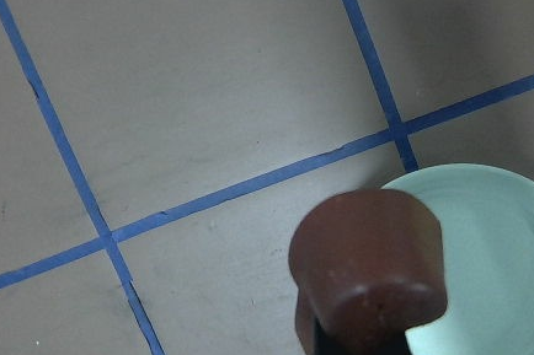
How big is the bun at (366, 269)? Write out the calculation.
Real span ≈ 4.2 cm
Edges: (358, 189), (375, 347)
Span in the image = √((375 - 358)² + (347 - 189)²) = 159 px
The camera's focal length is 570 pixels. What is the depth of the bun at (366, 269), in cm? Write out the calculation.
Depth = focal length · real span / span in the image = 570 · 4.2 / 159 = 15.1 cm
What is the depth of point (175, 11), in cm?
41.4
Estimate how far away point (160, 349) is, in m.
0.458
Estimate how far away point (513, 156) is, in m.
0.411
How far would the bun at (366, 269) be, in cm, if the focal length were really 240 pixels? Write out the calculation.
Depth = focal length · real span / span in the image = 240 · 4.2 / 159 = 6.3 cm
